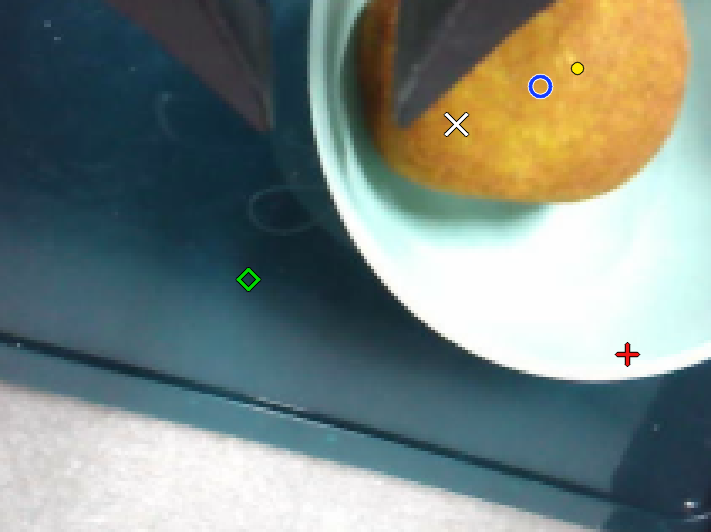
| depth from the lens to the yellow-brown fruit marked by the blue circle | 11.8 centimetres |
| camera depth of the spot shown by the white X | 12.4 centimetres |
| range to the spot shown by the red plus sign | 13.7 centimetres |
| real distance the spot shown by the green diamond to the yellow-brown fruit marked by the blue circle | 9.0 centimetres |
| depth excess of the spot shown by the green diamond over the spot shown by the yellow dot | 5.7 centimetres |
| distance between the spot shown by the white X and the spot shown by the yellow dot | 2.2 centimetres |
